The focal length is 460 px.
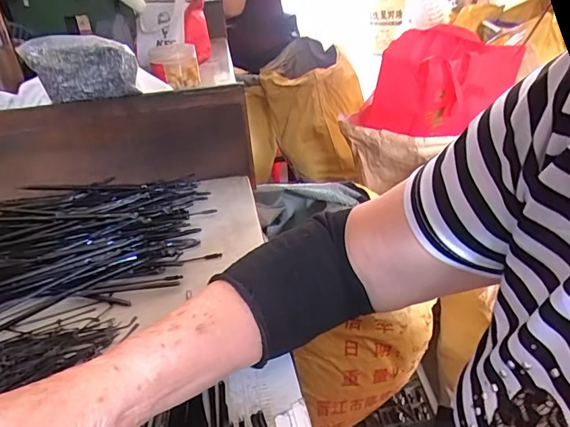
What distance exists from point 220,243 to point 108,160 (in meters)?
0.208

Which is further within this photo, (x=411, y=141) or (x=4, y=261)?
(x=411, y=141)

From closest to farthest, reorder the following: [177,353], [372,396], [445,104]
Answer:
[177,353], [372,396], [445,104]

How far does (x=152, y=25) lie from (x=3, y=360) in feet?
3.257

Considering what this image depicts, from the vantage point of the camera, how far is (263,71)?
178.3 cm

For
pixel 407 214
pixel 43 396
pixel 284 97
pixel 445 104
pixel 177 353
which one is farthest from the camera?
pixel 284 97

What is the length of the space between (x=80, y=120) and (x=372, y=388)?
575 mm

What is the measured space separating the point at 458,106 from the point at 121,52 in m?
0.757

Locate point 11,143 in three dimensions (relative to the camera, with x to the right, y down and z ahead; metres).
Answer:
(-0.328, -0.084, 0.552)

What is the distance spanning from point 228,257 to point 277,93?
4.071ft

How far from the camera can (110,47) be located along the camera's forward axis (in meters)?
0.520

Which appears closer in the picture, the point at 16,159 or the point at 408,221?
the point at 408,221

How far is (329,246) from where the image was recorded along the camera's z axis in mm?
350

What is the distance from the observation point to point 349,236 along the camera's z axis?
0.355m

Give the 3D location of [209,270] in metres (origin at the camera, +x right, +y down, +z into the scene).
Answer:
(-0.073, 0.055, 0.446)

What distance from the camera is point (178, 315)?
0.929 feet

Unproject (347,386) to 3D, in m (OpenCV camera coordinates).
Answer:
(0.098, 0.270, 0.723)

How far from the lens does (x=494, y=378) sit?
0.262 meters

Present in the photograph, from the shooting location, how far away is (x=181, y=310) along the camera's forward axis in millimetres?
286

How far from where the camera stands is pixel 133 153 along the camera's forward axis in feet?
1.932

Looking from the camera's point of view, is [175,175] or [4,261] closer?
[4,261]

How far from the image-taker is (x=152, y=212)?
0.485 m

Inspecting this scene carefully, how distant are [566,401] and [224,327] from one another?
0.185 m
